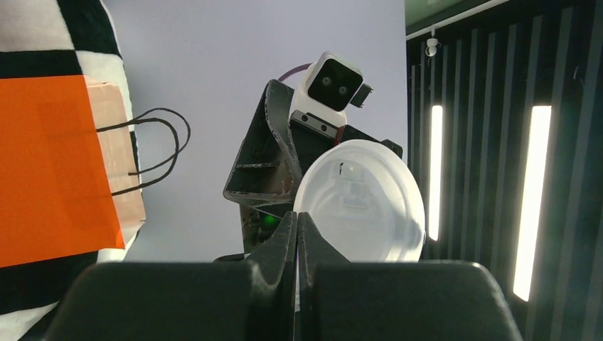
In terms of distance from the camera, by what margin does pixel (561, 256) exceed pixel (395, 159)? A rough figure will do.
Approx. 148 cm.
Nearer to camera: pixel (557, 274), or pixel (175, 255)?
Pixel (175, 255).
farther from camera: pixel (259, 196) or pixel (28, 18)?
Pixel (28, 18).
